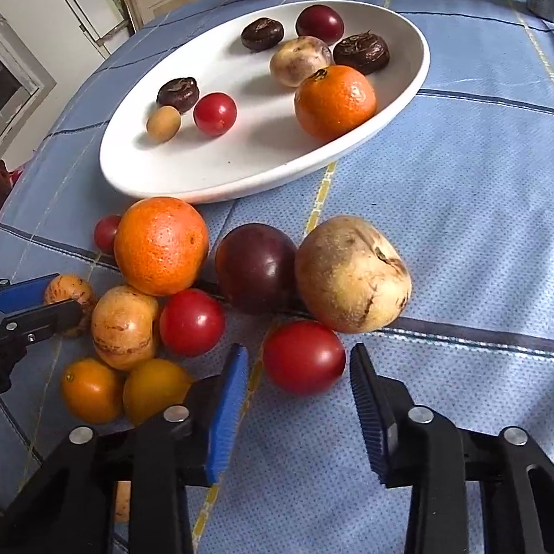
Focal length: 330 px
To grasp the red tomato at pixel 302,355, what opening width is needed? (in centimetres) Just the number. 3.1
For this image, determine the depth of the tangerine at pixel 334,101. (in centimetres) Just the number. 14.5
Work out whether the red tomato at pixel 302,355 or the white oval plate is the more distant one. white oval plate
